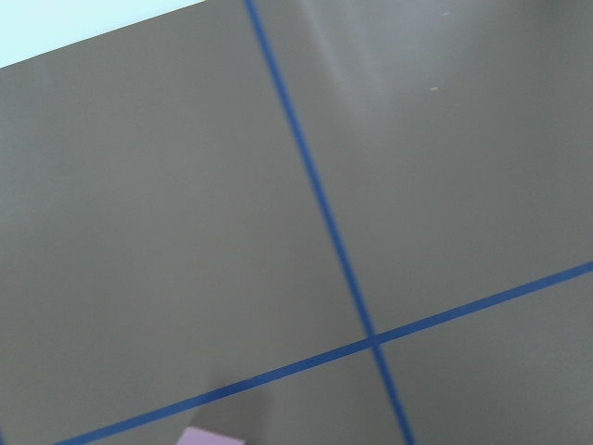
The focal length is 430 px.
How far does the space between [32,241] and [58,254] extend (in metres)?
0.030

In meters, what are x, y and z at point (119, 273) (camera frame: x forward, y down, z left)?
(0.442, 0.050, 0.182)

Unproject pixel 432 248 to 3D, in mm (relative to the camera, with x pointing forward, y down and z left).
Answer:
(446, 26, -141)

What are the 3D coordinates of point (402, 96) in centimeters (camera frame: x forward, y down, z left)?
(45.5, -13.5, -11.2)

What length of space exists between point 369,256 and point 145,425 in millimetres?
284

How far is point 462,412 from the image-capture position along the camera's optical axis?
1.433 feet

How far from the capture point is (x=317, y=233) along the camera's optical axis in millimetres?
446

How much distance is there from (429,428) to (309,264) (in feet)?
0.673

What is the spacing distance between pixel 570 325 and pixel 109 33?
1.873ft

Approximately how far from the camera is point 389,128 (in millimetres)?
453

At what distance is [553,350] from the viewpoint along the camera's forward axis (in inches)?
17.38

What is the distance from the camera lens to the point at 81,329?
438 millimetres

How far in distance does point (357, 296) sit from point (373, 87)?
0.220 metres

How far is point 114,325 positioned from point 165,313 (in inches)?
2.09

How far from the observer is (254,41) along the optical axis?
0.456 metres

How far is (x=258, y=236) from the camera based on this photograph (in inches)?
17.51

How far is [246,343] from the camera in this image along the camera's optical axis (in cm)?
43.8

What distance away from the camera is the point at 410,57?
0.457m
